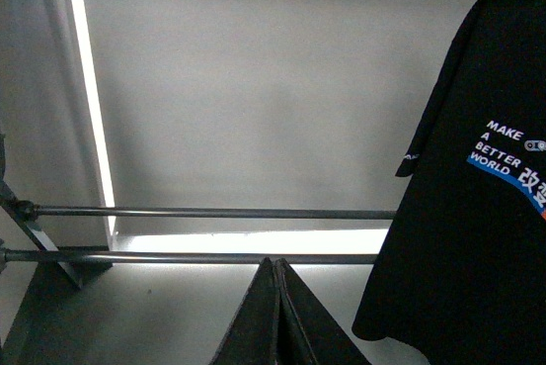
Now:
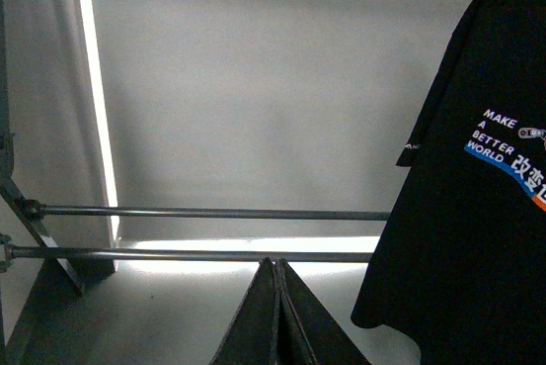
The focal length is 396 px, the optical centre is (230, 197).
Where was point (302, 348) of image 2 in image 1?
on the gripper
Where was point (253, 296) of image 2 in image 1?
on the gripper
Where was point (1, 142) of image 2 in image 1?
out of view
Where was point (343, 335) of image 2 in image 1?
on the gripper
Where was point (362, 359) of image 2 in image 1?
on the gripper
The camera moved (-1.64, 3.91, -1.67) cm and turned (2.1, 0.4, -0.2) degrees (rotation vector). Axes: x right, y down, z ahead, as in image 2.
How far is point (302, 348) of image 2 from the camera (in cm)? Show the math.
In image 1: it moves with the camera, so can't triangulate
Depth by eye ~ 7.0 cm
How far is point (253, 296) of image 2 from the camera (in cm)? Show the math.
In image 1: it moves with the camera, so can't triangulate
Depth by eye ~ 8.3 cm
